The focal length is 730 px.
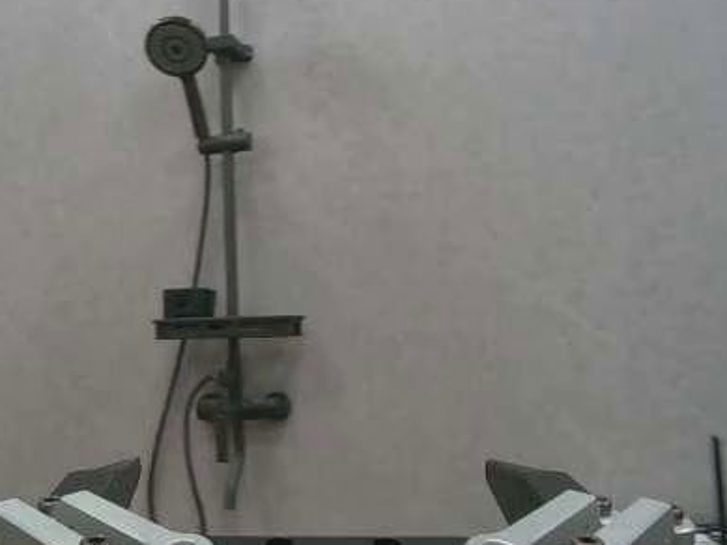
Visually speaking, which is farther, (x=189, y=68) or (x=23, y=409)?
(x=23, y=409)

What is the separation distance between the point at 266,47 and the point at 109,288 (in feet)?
1.977

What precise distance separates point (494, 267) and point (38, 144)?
1.015 m

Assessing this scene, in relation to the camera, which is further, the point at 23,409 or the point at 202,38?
the point at 23,409

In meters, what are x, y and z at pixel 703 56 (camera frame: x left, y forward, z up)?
(-0.591, 1.367, 0.377)

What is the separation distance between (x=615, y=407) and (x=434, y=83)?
691 millimetres

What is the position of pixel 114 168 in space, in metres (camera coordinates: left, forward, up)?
(0.534, 1.535, 0.225)

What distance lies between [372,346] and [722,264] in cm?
63.1

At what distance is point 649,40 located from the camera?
1.381m

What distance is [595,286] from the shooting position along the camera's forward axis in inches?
54.30

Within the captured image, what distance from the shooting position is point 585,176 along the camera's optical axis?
138.9 centimetres

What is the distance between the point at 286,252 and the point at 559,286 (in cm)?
52.2

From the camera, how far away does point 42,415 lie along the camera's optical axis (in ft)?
5.043

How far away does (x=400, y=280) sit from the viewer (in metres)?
1.432

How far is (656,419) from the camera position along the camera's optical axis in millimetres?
1353

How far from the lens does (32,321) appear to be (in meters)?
1.551

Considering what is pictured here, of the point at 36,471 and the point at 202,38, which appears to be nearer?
the point at 202,38

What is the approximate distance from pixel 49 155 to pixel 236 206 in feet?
1.490

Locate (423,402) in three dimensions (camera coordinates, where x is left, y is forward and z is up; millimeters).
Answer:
(-112, 1416, -249)

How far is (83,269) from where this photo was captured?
1.536m

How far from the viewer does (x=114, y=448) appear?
4.946 feet
